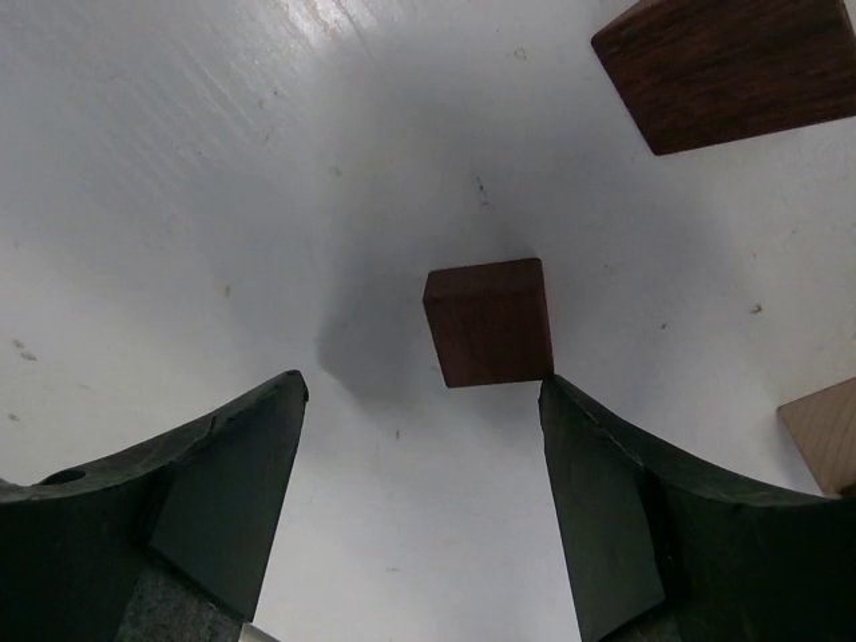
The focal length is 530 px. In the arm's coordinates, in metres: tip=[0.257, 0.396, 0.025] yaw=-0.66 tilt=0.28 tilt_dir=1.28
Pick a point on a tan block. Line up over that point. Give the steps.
Tan block: at (823, 435)
Where the gripper would land: (424, 362)
Gap right in the image ≈ 0.109 m
Gap up in the image ≈ -0.005 m
Image right, in the arm's axes = (cos(yaw), sin(yaw)) = (cos(-0.66), sin(-0.66)) = (0.790, -0.613)
Image up, in the arm's axes = (-sin(yaw), cos(yaw)) = (0.613, 0.790)
Move = gap right * image right + gap up * image up = 0.109 * (0.790, -0.613) + (-0.005) * (0.613, 0.790) = (0.083, -0.071) m
Target = tip + move = (0.257, 0.396) + (0.083, -0.071) = (0.340, 0.325) m
Distance to move = sqrt(0.083^2 + (-0.071)^2) = 0.109 m
Lined up before moving (within 0.02 m)? 0.109 >= 0.02, so no
